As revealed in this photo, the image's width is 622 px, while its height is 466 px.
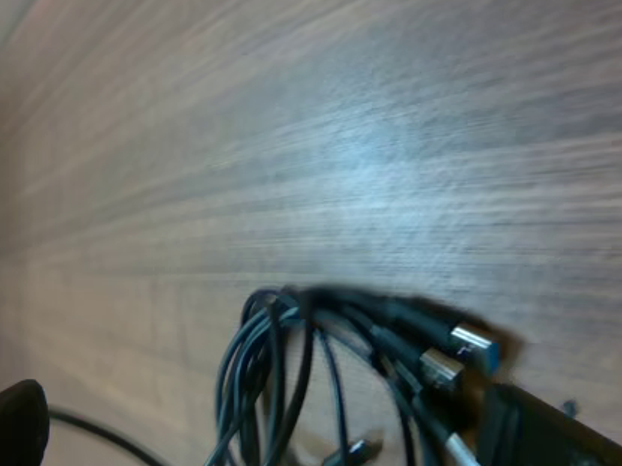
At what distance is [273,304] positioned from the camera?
0.21 meters

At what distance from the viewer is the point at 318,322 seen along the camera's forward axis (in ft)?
0.66

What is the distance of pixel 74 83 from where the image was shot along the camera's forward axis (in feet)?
1.34

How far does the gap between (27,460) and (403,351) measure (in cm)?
11.6

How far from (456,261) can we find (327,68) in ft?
0.31

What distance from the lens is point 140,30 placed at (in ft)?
1.04

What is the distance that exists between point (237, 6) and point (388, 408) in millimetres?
200

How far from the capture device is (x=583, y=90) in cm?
13.6

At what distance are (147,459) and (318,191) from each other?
0.24m

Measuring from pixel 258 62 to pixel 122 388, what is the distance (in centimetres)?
26.1

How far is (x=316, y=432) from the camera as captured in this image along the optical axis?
0.21 metres

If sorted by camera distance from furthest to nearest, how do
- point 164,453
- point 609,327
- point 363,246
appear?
point 164,453, point 363,246, point 609,327

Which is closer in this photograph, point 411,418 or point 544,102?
point 544,102

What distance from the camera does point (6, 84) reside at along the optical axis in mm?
576

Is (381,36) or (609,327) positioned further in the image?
(381,36)

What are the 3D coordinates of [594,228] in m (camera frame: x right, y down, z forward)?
(0.075, -0.001, 0.136)

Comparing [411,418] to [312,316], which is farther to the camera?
[312,316]

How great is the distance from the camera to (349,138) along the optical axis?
0.634 ft

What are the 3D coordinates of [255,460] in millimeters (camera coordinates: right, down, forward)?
(-27, 109, 232)

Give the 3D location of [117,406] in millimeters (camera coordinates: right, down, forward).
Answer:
(-149, 134, 362)

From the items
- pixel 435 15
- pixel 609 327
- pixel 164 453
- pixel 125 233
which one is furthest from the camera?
pixel 125 233

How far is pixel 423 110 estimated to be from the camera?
17.1 cm

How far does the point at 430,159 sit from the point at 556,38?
5.0cm
